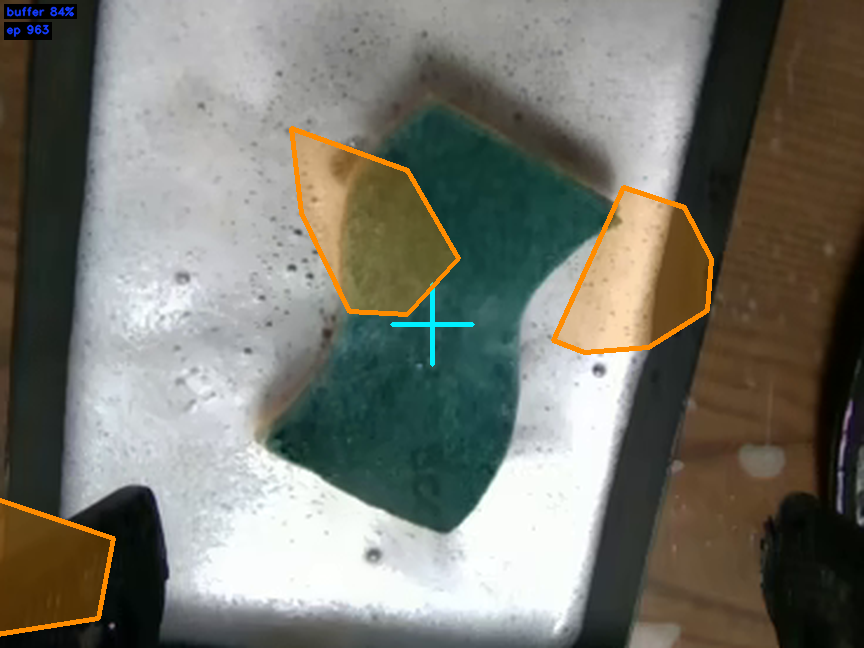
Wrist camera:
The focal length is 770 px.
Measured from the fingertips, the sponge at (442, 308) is 13 cm away.
